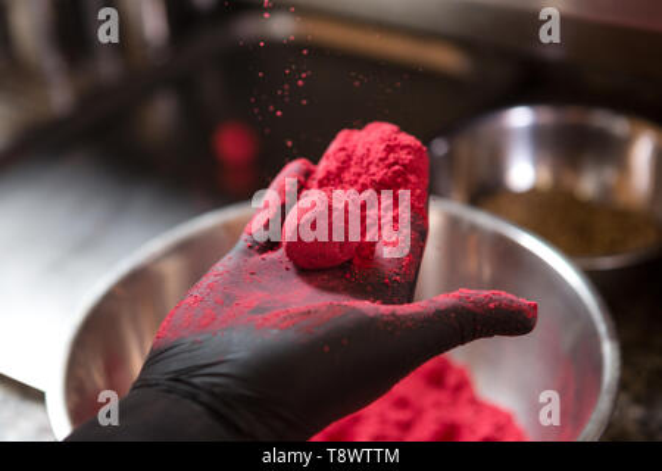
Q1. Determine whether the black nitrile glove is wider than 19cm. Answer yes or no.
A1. No

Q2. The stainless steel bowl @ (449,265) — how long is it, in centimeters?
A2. 27.9

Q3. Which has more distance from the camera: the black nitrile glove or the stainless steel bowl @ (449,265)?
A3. stainless steel bowl

